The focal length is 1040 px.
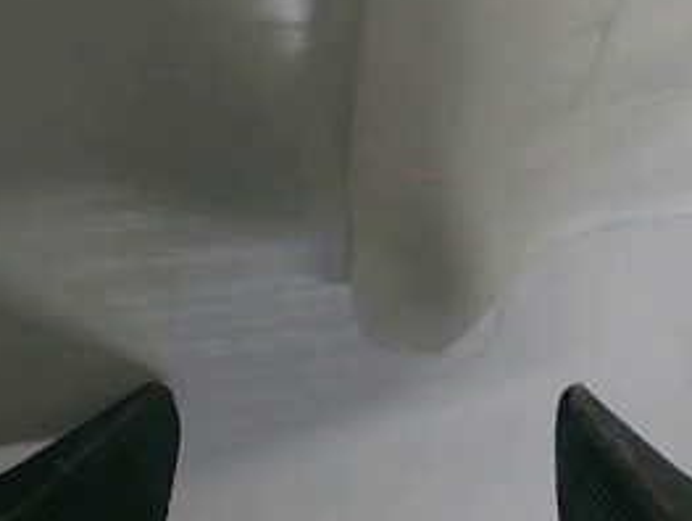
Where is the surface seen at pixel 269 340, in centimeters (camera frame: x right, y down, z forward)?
(-1.1, 1.2, 15.3)

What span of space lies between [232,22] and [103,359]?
5.0 cm

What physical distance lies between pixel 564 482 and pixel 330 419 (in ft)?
0.17

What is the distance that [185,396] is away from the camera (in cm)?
15.2

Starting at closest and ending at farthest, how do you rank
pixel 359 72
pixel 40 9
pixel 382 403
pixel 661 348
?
pixel 40 9 < pixel 359 72 < pixel 382 403 < pixel 661 348

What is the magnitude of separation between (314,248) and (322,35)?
3.3 centimetres

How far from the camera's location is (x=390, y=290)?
0.518 feet

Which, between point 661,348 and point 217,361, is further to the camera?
point 661,348

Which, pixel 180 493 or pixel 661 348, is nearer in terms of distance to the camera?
pixel 180 493

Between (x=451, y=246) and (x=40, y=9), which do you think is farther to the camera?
(x=451, y=246)

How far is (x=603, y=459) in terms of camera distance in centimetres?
11.2

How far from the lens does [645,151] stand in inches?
6.55

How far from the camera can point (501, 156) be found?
5.94 inches

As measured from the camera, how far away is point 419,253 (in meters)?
0.16

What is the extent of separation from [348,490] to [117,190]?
0.09 metres

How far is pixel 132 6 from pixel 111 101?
0.038ft

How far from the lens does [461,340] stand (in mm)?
176

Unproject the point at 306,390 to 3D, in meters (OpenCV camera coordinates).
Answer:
(-0.006, 0.021, 0.165)

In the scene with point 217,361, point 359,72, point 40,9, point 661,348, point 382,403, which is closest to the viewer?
point 40,9

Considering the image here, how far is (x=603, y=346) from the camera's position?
200 millimetres

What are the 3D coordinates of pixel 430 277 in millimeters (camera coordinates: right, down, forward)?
(13, 3, 160)

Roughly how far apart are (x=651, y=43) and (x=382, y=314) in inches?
2.25

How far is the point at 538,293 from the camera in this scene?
17.8 centimetres
